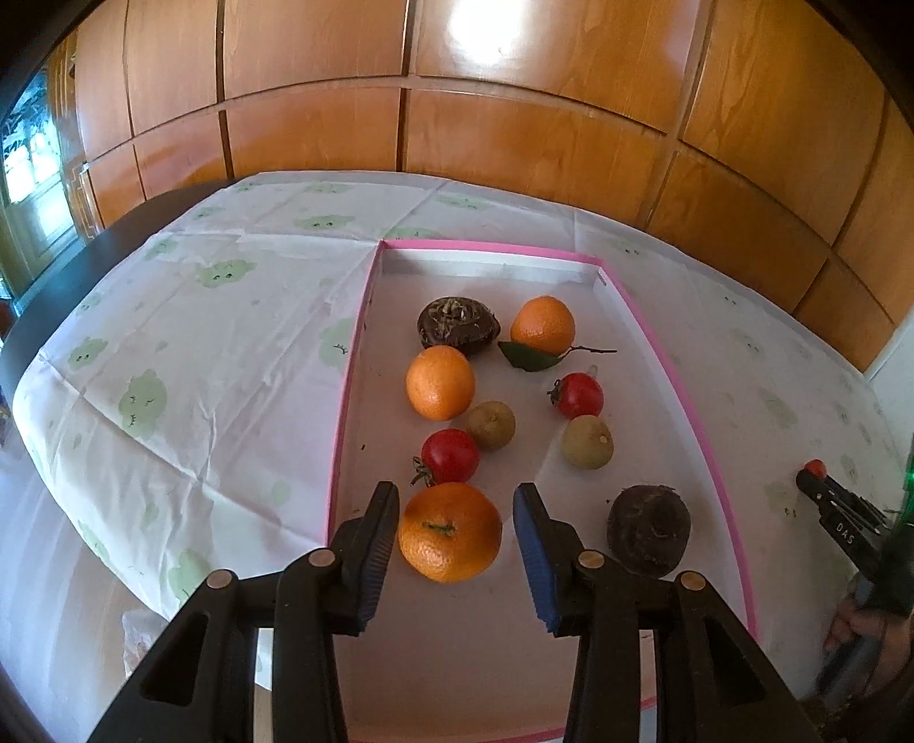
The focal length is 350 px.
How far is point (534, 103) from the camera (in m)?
0.34
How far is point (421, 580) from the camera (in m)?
0.14
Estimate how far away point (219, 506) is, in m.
0.14
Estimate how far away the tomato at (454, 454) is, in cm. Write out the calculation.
Real span ≈ 2.9 cm
Endpoints: (413, 460), (478, 452)
Span in the image = √((478 - 413)² + (460 - 452)²) = 65 px
Distance from the camera = focal length × real span / span in the image = 350 × 2.9 / 65 = 15.6 cm
